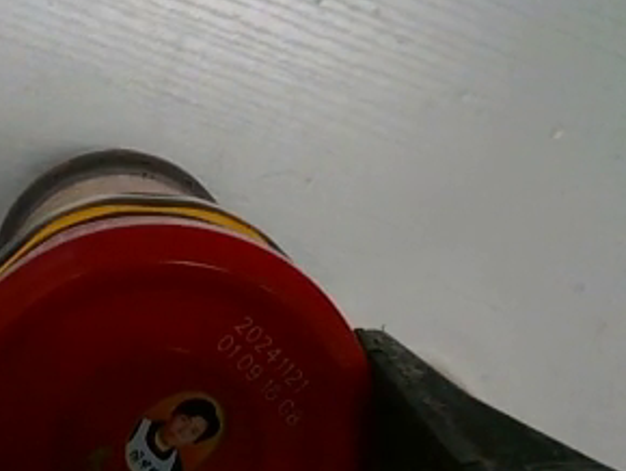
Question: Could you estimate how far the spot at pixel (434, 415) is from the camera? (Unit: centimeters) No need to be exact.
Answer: About 10 centimeters.

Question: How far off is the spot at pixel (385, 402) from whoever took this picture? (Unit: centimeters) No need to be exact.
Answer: About 12 centimeters.

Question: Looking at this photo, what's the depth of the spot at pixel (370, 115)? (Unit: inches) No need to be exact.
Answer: About 11 inches.

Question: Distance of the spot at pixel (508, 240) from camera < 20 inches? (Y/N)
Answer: Y.

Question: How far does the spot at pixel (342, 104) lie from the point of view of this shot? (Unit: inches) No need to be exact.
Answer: About 11 inches.

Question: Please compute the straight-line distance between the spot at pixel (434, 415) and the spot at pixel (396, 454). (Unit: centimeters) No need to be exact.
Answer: About 2 centimeters.

